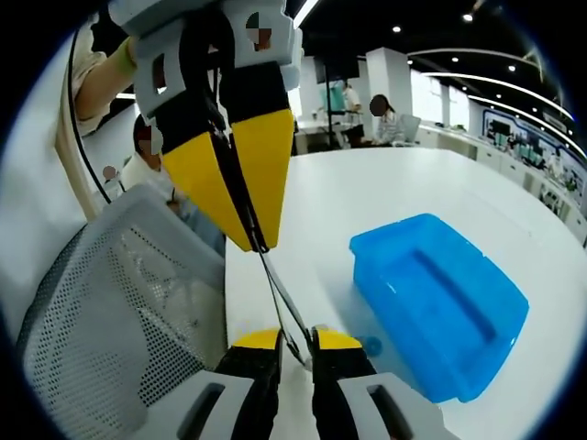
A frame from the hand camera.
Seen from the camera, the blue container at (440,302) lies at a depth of 147 millimeters.
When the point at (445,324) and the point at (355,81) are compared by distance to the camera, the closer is the point at (445,324).
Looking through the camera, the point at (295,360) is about 135 millimeters away.
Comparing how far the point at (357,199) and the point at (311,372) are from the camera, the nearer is the point at (311,372).
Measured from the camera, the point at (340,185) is 401 millimeters away.
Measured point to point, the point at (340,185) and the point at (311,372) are 361 millimeters apart.
